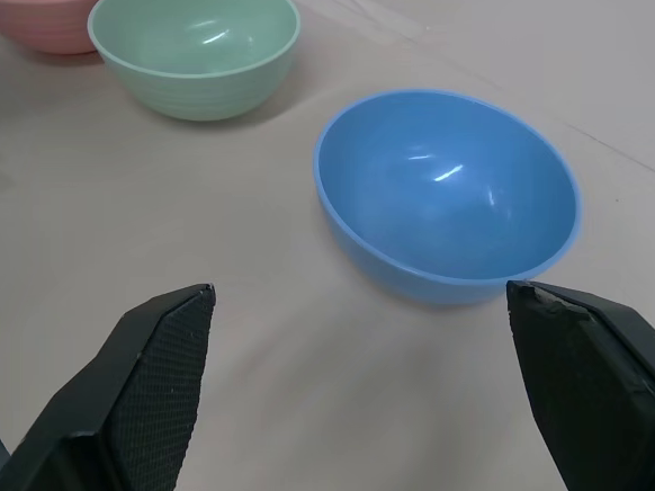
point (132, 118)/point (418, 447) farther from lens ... Point (132, 118).
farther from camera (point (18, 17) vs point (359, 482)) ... Point (18, 17).
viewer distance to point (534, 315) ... 8.8 centimetres.
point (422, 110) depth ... 26.2 centimetres.
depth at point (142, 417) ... 6.4 centimetres.
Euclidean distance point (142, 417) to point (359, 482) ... 15.0 centimetres.
